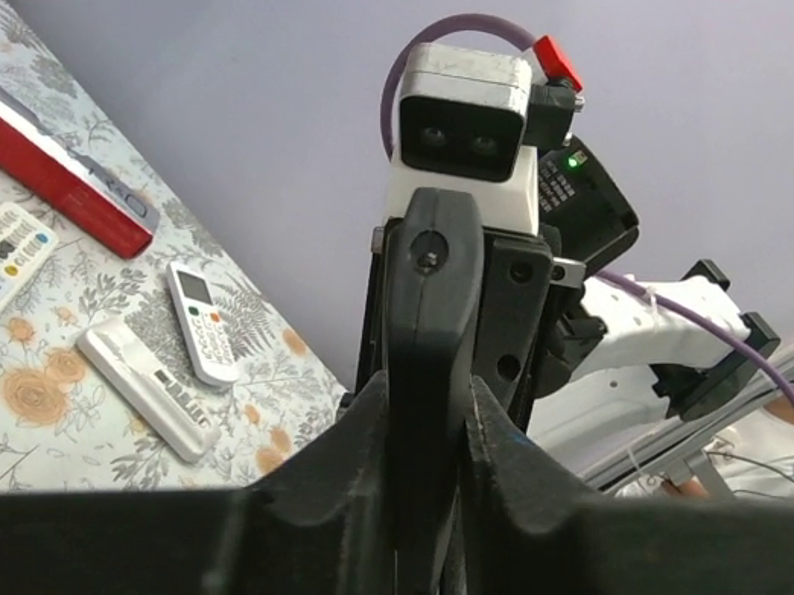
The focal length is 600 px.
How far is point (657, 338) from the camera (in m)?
0.427
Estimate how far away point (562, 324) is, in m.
0.359
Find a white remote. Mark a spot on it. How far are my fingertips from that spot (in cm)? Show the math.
Where the fingertips would meet: at (429, 385), depth ~ 14.9 cm
White remote: at (114, 349), depth ~ 46.1 cm
Ahead = object depth - fingertip depth = 46.1 - 14.9 = 31.2 cm
Right of the fingertips ~ -24.8 cm
Down from the fingertips ~ 1.0 cm
Straight-line distance = sqrt(ahead**2 + right**2 + down**2) = sqrt(31.2**2 + (-24.8)**2 + 1.0**2) = 39.9 cm
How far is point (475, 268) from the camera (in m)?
0.092
